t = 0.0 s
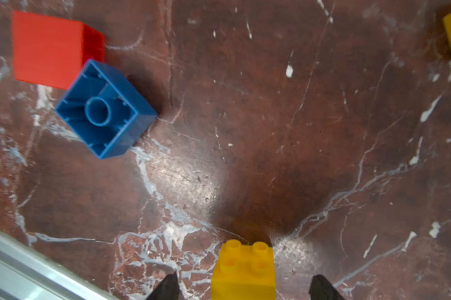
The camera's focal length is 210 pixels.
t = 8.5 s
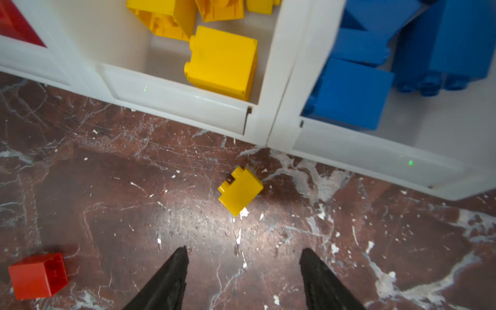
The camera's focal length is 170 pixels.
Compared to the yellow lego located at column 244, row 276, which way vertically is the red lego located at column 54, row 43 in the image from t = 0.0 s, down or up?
Up
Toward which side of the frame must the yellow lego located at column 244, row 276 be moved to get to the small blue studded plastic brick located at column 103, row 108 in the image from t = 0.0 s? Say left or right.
Left
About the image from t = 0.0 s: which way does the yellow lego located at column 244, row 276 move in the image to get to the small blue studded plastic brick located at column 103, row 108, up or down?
Up
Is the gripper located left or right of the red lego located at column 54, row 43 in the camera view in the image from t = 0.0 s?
Right
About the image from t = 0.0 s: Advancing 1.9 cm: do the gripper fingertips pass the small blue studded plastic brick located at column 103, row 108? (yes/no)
No
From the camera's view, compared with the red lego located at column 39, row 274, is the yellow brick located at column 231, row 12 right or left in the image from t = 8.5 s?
Right
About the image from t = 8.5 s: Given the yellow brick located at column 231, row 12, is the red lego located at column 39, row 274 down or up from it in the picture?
Down
